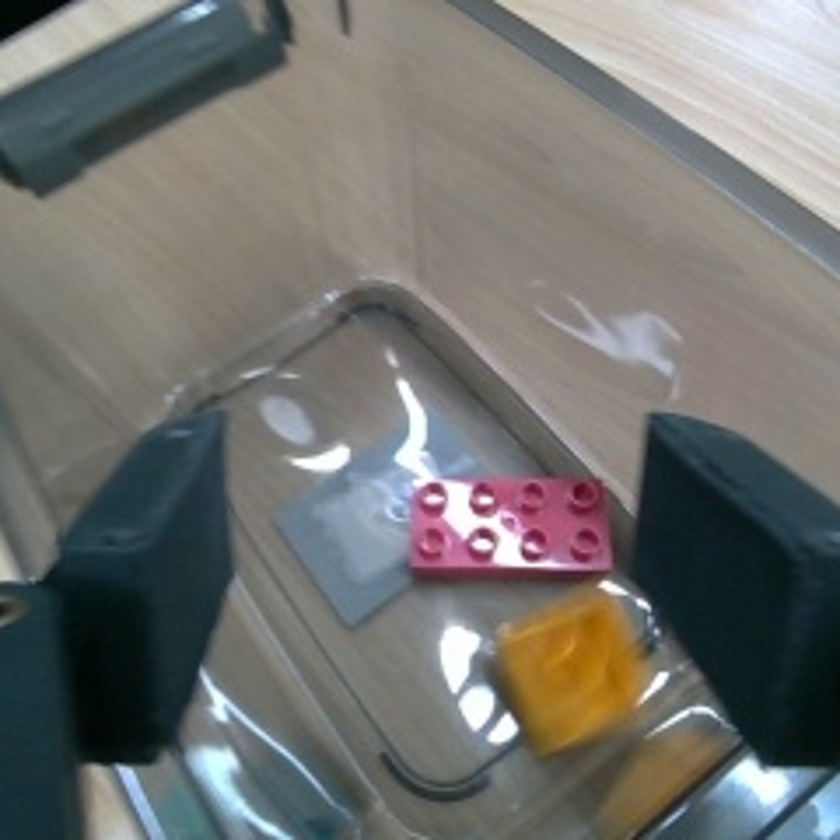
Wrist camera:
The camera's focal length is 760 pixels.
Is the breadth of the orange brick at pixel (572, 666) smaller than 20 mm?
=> No.
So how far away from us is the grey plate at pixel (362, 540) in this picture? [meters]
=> About 0.263 m.
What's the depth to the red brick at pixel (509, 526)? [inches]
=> About 9.6 in.
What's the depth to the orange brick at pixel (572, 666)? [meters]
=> About 0.221 m.
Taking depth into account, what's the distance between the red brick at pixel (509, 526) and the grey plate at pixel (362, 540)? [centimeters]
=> About 5.1 cm.
